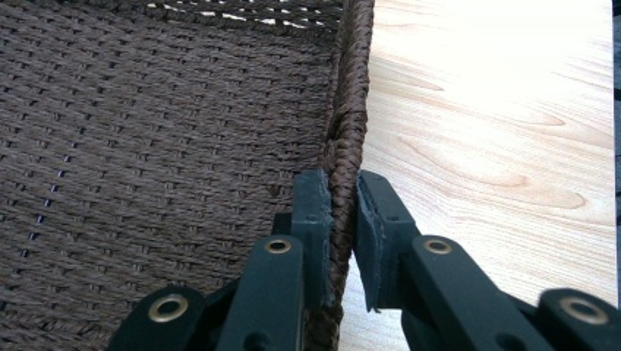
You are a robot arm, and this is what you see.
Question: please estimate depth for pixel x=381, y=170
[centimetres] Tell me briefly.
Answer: About 23.2 cm.

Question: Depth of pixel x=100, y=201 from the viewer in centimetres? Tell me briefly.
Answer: Around 20.9 cm.

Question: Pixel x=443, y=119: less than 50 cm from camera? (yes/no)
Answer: yes

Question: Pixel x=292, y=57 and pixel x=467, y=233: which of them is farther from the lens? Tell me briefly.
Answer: Pixel x=292, y=57, it's more distant.

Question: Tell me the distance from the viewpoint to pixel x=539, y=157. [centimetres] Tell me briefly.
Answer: That's 23.8 cm.

